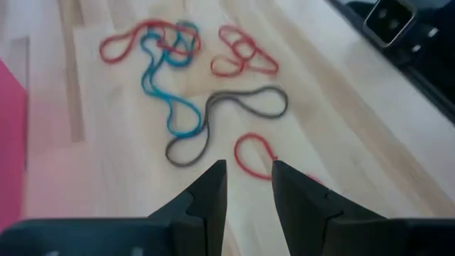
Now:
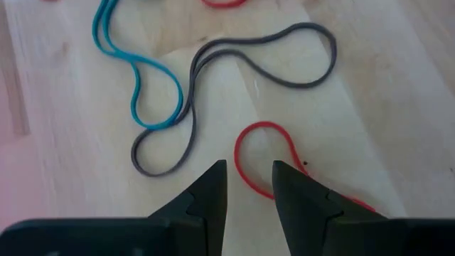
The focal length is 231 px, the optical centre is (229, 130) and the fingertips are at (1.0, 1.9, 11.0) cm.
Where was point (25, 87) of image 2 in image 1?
[85, 112]
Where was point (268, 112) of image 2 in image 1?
[253, 130]
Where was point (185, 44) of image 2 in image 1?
[201, 92]
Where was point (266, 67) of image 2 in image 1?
[250, 106]
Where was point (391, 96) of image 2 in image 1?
[319, 123]
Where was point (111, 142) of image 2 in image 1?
[149, 145]
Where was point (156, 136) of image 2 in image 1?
[183, 142]
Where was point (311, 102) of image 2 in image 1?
[277, 125]
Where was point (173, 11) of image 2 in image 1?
[193, 74]
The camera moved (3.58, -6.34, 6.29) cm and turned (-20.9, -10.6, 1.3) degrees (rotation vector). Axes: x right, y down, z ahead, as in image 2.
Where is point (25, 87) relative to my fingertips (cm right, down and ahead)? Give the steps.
Match in image 1: (85, 112)
Lens distortion: small
Corrected for the turn = (85, 112) rotated by (20.9, 10.6, -1.3) degrees = (128, 30)
Parallax in x = 128 - 25 = 103 px
Pixels from centre = 128 - 229 = -101 px
Depth = (focal length * move right - pixels from centre * move ahead) / parallax = (231 * 3.58 - (-101) * 6.29) / 103 = (826.98 - (-635.29)) / 103 = 1462.27 / 103 = 14.2 cm
Right of the camera: about -12.7 cm
Down from the camera: about -2.6 cm
Offset = (right, down, depth) - fingertips = (-12.7, -2.6, 14.2) - (1.0, 1.9, 11.0) = (-13.7, -4.5, 3.2) cm
Between the fingers? no
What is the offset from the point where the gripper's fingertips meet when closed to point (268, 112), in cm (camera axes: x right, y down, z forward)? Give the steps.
Match in image 1: (253, 130)
Lens distortion: small
Corrected for the turn = (253, 130) rotated by (20.9, 10.6, -1.3) degrees = (300, 39)
Parallax in y = 39 - 112 = -73 px
Pixels from centre = 39 - 130 = -91 px
Depth = (focal length * move down - pixels from centre * move ahead) / parallax = (231 * (-6.34) - (-91) * 6.29) / (-73) = (-1464.54 - (-572.39)) / (-73) = -892.15 / (-73) = 12.2 cm
Right of the camera = (x - centre x) * depth / focal length = (268 - 229) * 12.2 / 231 = 2.1 cm
Down from the camera = (y - centre y) * depth / focal length = (112 - 130) * 12.2 / 231 = -1.0 cm
Offset = (right, down, depth) - fingertips = (2.1, -1.0, 12.2) - (1.0, 1.9, 11.0) = (1.1, -2.9, 1.2) cm
Between the fingers? no
